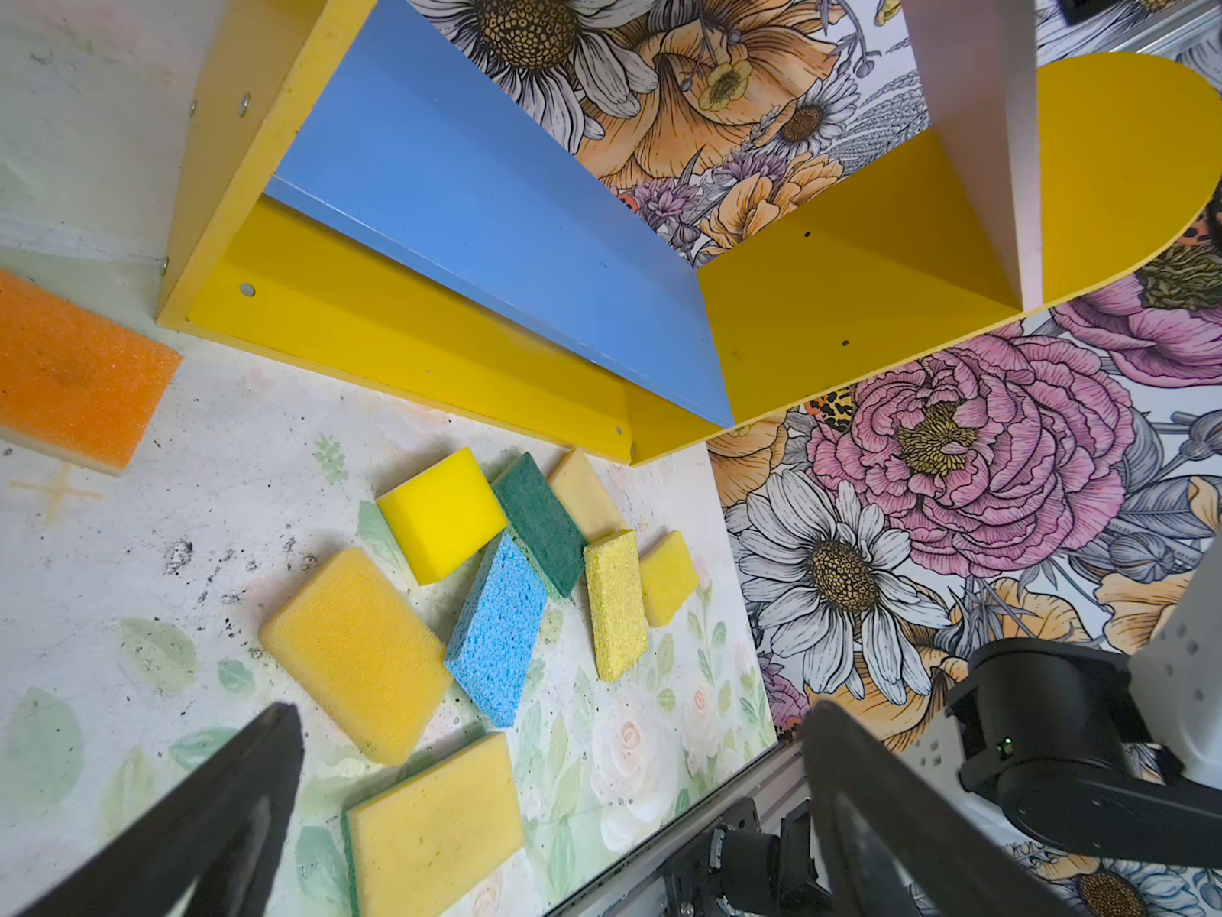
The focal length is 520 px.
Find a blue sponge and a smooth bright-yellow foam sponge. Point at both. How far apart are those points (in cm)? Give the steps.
Blue sponge: at (489, 651), depth ~ 37.5 cm
Smooth bright-yellow foam sponge: at (347, 635), depth ~ 30.9 cm
Offset across the image ~ 8.4 cm
Depth offset = 37.5 - 30.9 = 6.6 cm
Total distance = sqrt(offset across the image**2 + depth offset**2) = sqrt(8.4**2 + 6.6**2) = 10.7 cm
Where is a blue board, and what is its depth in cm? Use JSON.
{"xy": [418, 163], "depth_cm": 30.6}
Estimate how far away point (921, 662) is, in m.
0.709
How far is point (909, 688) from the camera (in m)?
0.714
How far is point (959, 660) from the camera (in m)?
0.683
